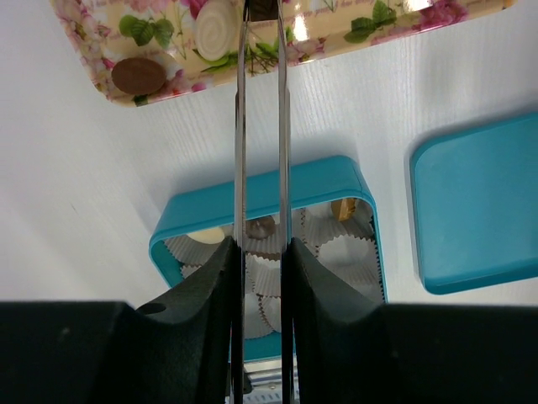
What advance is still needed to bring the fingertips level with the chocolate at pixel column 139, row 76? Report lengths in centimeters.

Roughly 13.0 cm.

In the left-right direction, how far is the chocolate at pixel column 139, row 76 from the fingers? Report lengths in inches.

About 3.3 in to the left.

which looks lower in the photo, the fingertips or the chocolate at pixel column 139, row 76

The fingertips are lower in the photo.

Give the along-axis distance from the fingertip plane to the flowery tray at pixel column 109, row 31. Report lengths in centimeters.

The flowery tray at pixel column 109, row 31: 15.5 cm.

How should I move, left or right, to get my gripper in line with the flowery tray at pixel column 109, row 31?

Pretty sure it's left.

